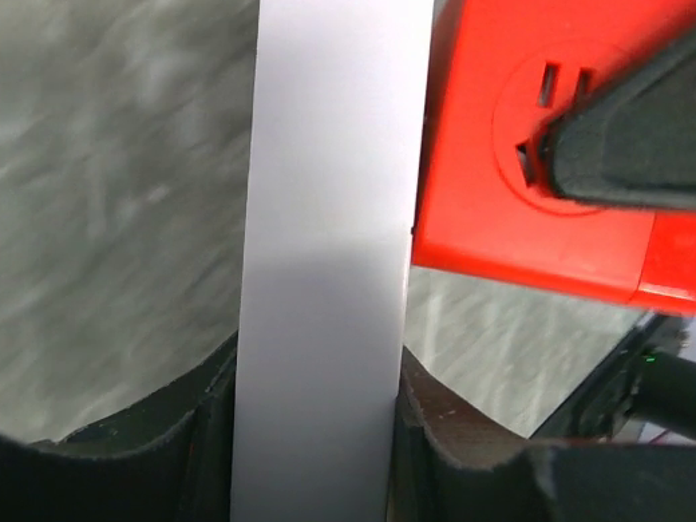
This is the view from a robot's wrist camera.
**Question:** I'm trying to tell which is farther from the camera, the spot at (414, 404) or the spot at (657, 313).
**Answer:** spot at (657, 313)

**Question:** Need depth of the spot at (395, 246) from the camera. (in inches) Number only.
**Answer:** 3.7

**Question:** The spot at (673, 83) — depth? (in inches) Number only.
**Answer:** 3.4

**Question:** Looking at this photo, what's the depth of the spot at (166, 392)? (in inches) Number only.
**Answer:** 3.7

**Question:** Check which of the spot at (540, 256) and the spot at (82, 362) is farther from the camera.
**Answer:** spot at (82, 362)

